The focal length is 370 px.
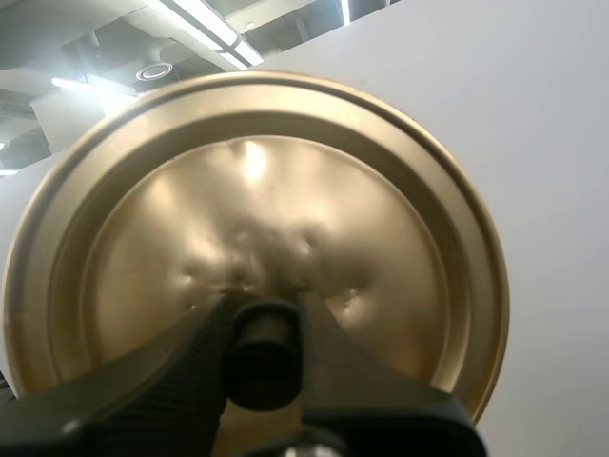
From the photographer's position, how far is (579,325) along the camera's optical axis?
302mm

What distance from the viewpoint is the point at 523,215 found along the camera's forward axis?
306 mm

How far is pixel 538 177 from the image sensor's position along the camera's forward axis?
30.2 centimetres

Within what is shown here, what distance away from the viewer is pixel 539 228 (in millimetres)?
307

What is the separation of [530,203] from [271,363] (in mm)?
283

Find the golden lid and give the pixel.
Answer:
(286,210)

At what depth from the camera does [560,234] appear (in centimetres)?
30.4

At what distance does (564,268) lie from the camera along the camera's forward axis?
0.305 meters

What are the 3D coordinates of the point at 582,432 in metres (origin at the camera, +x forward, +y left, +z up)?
(0.300, -0.222, -0.168)

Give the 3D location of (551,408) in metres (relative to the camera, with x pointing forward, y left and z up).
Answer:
(0.307, -0.201, -0.152)

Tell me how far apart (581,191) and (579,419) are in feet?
0.613

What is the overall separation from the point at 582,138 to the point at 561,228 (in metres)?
0.074

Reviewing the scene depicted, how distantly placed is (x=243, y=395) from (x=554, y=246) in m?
0.298

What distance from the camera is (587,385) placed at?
299 mm

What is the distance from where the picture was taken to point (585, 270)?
301 millimetres
